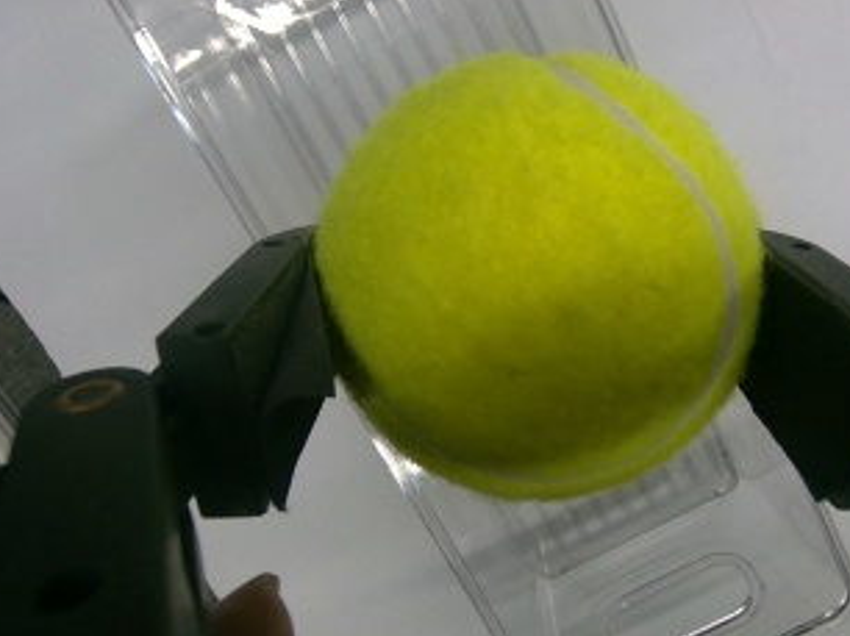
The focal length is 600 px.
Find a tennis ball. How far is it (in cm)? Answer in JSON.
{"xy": [537, 240], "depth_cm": 8.0}
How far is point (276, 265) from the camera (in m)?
0.091
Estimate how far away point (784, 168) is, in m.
0.219
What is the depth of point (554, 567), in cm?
24.4
